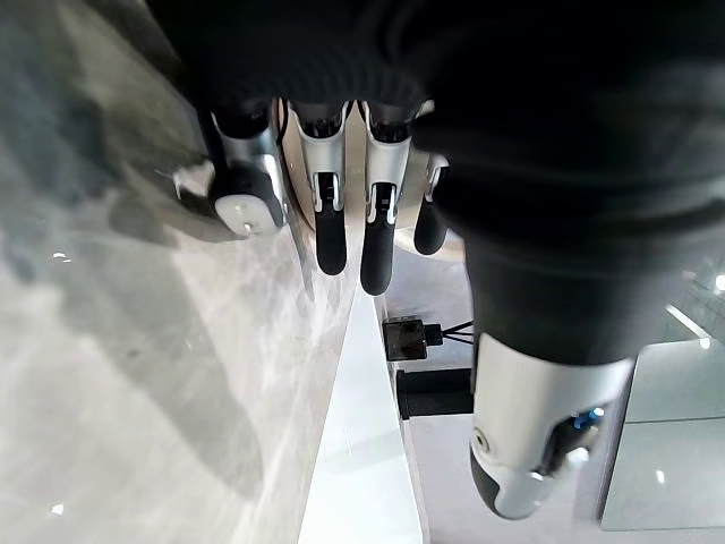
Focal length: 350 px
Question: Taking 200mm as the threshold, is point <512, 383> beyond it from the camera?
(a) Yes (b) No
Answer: b

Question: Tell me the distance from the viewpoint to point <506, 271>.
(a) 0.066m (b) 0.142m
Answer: a

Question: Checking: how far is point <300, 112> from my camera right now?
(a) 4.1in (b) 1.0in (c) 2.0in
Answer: a

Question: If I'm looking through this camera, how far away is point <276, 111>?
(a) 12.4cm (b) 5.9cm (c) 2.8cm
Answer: a

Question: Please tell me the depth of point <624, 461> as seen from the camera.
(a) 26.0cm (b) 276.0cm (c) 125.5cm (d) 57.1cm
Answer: d

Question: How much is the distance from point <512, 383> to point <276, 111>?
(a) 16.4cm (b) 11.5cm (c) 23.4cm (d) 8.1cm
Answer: b

